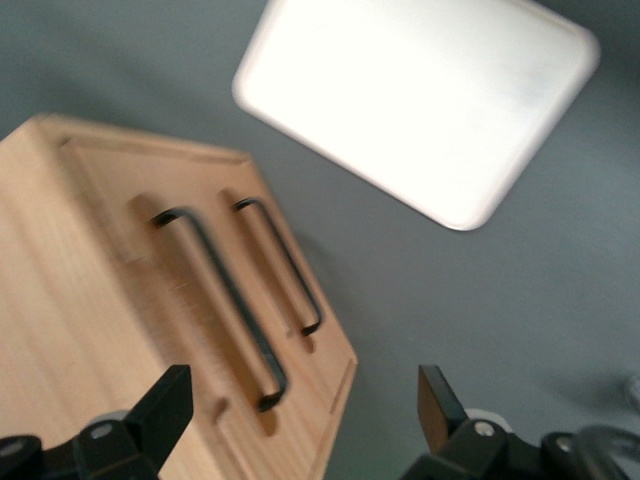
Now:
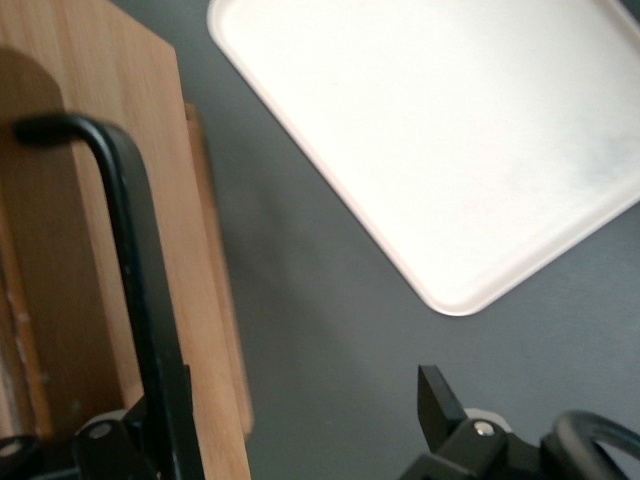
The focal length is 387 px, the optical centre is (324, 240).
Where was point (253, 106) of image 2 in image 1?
[284, 141]
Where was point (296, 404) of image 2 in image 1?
[384, 334]
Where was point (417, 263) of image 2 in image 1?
[431, 203]
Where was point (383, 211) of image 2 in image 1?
[394, 177]
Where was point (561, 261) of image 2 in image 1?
[529, 165]
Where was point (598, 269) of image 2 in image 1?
[557, 161]
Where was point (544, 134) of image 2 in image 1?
[483, 85]
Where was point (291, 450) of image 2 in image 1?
[392, 368]
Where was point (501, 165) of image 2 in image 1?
[462, 117]
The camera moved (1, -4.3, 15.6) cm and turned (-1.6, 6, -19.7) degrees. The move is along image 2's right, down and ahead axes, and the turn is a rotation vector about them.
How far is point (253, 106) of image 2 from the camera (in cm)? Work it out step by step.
Same point in image 1: (284, 141)
Lens distortion: small
With the camera's turn undone = (284, 141) rotated by (1.6, -6, 19.7) degrees = (281, 114)
Disparity in x = 281 - 253 = 28 px
Pixels from centre = 281 - 324 = -43 px
Depth = (focal length * move right - pixels from centre * move ahead) / disparity = (387 * 1 - (-43) * 15.6) / 28 = (387 - (-670.8)) / 28 = 1057.8 / 28 = 37.8 cm
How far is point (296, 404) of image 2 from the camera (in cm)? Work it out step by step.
Same point in image 1: (384, 334)
Lens distortion: small
With the camera's turn undone = (384, 334) rotated by (1.6, -6, 19.7) degrees = (311, 330)
Disparity in y = 330 - 404 = -74 px
Pixels from centre = 330 - 240 = 90 px
Depth = (focal length * move down - pixels from centre * move ahead) / disparity = (387 * (-4.3) - 90 * 15.6) / (-74) = (-1664.1 - 1404) / (-74) = -3068.1 / (-74) = 41.5 cm
